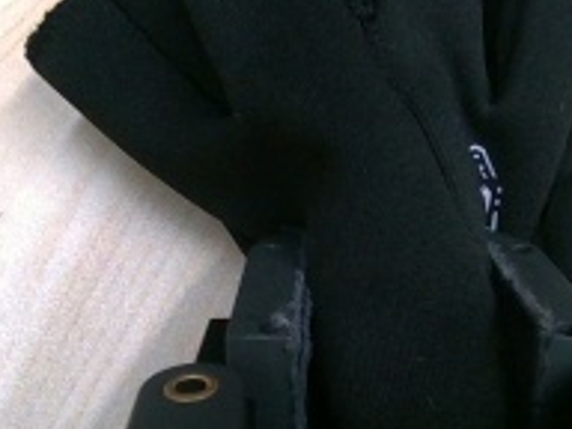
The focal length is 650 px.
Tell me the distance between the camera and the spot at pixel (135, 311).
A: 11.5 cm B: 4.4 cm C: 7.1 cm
A: 11.5 cm

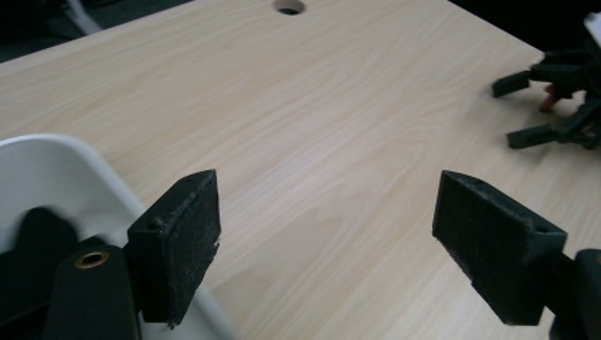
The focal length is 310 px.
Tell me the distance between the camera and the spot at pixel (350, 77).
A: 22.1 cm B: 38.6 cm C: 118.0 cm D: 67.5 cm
B: 38.6 cm

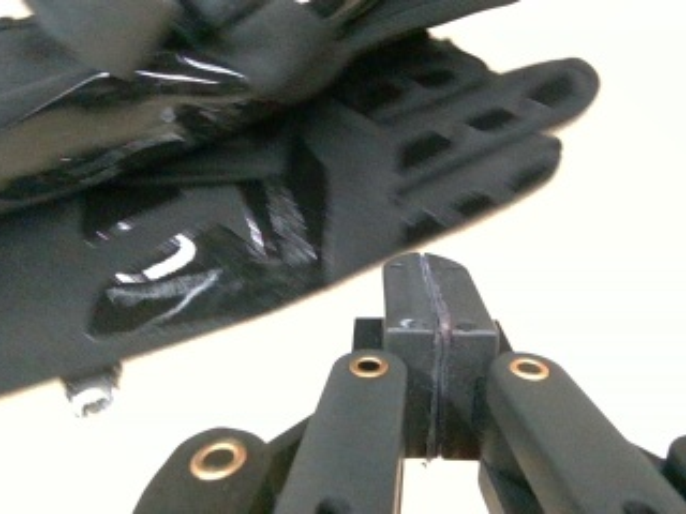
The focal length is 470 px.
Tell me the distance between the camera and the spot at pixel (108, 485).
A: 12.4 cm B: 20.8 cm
A: 12.4 cm

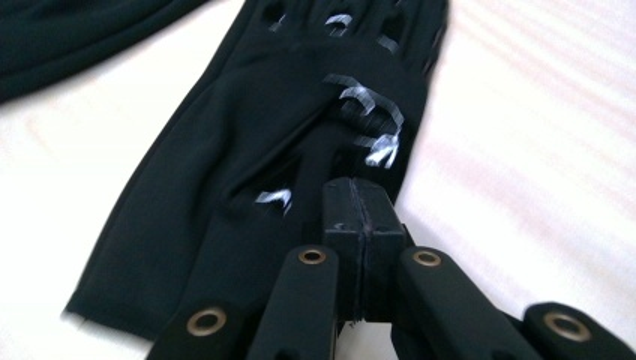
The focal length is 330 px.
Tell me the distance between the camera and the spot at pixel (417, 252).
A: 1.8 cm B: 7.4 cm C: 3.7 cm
B: 7.4 cm

